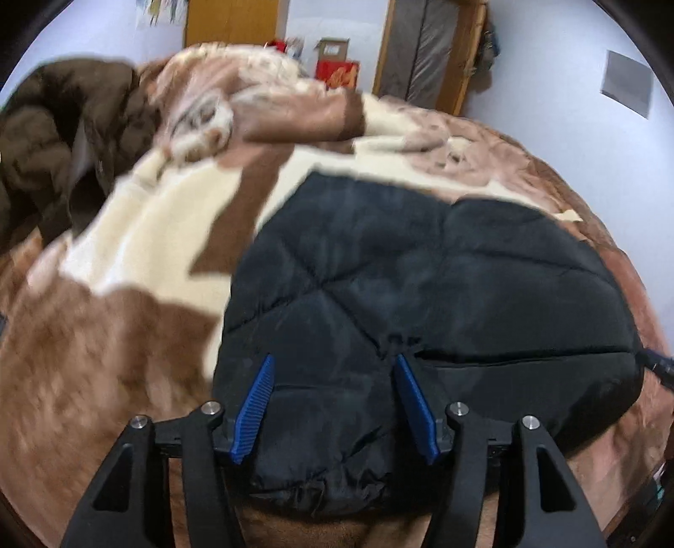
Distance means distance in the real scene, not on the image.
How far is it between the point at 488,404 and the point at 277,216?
181 mm

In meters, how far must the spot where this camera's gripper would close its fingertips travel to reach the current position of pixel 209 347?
0.113

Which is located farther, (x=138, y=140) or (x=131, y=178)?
(x=138, y=140)

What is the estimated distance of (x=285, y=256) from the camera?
0.156 metres

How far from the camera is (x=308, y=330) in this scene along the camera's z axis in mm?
126

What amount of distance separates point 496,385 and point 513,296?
5.9 centimetres

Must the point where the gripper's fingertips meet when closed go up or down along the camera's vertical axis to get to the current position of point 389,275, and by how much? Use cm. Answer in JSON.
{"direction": "up", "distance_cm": 4.3}

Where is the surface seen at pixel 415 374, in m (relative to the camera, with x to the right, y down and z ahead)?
(0.032, 0.033, 0.093)

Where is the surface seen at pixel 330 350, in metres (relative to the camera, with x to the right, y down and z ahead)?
(-0.001, 0.029, 0.119)

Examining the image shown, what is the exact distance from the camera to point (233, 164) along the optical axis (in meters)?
0.377

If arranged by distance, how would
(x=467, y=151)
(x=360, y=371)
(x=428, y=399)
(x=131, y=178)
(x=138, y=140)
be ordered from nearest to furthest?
(x=428, y=399), (x=360, y=371), (x=131, y=178), (x=138, y=140), (x=467, y=151)

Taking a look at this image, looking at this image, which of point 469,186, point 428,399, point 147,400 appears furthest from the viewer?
point 469,186

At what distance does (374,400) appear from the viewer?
104 mm

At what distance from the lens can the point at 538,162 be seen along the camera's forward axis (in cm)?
60.0

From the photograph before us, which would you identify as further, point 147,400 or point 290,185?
point 290,185

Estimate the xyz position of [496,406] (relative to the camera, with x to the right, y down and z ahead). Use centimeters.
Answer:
(7.8, 5.6, 9.7)

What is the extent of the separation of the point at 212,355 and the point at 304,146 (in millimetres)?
429

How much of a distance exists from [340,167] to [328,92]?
33.3cm

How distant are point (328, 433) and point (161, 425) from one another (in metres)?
0.066

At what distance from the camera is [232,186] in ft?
1.099

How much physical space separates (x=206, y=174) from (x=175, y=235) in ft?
0.476

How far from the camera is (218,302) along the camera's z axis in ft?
0.707

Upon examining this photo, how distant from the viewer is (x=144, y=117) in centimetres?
32.0

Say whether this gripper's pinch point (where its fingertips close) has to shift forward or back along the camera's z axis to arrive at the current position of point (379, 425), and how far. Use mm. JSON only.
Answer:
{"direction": "back", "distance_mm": 33}

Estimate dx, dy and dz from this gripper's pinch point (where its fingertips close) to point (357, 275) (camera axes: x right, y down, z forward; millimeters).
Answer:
(15, -43, 17)

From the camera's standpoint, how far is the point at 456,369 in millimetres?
112

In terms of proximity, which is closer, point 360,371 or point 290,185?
point 360,371
